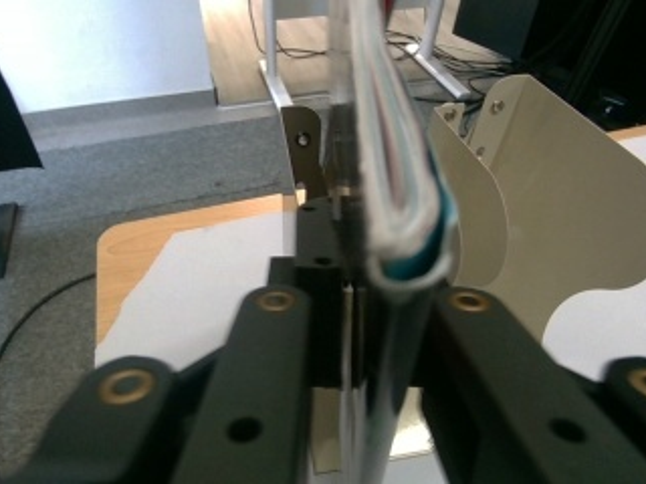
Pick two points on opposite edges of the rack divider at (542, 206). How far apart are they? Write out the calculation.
Actual span ≈ 13.6 cm
Endpoints: (483, 102), (590, 289)
Span in pixels = √((590 − 483)² + (289 − 102)²) = 215 px
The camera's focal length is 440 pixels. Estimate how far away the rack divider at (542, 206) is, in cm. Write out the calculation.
Depth = focal length × actual span ÷ span in pixels = 440 × 13.6 ÷ 215 = 27.8 cm
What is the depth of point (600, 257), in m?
0.245
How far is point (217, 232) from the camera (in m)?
0.410
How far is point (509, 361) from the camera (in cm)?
6.1
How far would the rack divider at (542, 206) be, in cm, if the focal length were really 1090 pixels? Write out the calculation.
Depth = focal length × actual span ÷ span in pixels = 1090 × 13.6 ÷ 215 = 68.9 cm
